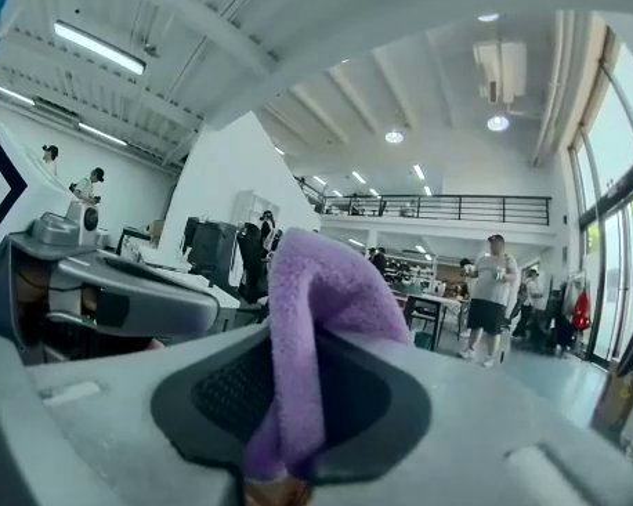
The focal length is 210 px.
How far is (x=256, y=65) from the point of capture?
4.577ft

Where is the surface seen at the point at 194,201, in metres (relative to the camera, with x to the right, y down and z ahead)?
(-1.825, -0.737, 2.736)

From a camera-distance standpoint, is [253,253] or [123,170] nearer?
[253,253]

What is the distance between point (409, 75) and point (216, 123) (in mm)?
4912

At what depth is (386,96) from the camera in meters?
4.885

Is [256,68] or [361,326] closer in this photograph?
[361,326]

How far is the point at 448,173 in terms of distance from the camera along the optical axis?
5.543 metres

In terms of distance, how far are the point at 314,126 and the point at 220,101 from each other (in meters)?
5.200

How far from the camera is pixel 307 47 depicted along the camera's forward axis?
126.6cm

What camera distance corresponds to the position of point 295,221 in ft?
16.959

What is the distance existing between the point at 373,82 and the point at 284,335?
21.589 feet

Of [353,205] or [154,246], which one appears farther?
[353,205]

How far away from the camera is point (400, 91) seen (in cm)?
456.5

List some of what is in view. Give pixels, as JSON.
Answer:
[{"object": "cloth", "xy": [310, 293]}]

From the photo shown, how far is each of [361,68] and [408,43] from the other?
1.401 m

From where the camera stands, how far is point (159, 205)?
4.405 meters

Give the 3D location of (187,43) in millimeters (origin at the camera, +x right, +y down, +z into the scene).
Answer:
(-1289, -2078, 1230)

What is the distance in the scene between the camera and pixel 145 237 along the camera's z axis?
285.1cm
